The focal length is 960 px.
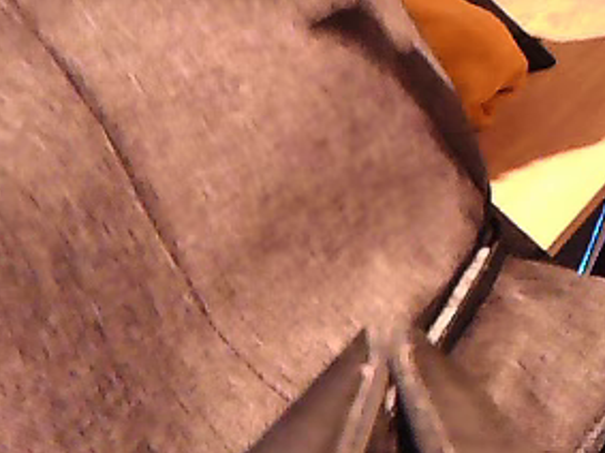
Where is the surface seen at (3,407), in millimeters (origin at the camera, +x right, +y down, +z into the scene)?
(-60, 36, 202)

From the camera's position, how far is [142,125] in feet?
0.832

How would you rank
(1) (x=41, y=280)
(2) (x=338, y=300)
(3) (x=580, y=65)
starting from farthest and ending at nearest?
(3) (x=580, y=65)
(2) (x=338, y=300)
(1) (x=41, y=280)

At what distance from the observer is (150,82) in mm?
256

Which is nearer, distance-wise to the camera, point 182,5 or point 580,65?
point 182,5

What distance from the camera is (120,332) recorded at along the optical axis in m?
0.233

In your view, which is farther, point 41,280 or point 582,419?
point 582,419

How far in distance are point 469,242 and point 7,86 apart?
6.70 inches

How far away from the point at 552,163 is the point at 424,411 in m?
0.387

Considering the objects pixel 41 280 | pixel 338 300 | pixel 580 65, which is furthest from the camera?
pixel 580 65

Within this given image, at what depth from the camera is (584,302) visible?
32.4 cm

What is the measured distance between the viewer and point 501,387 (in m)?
0.299

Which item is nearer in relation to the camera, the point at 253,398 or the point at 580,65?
the point at 253,398

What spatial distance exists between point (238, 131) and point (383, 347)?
15.6 cm

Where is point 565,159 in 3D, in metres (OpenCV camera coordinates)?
(0.131, -0.033, 0.474)

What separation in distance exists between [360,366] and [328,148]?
183 millimetres

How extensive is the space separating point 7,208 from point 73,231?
0.021 meters

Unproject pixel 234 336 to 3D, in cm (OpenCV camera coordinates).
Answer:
(-1.8, 3.0, 26.8)

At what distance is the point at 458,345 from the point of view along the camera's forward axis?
31.4 cm

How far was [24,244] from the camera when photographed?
0.208 m

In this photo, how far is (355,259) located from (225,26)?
0.268ft

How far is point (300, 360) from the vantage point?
0.276 metres

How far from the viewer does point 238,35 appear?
27.6 centimetres
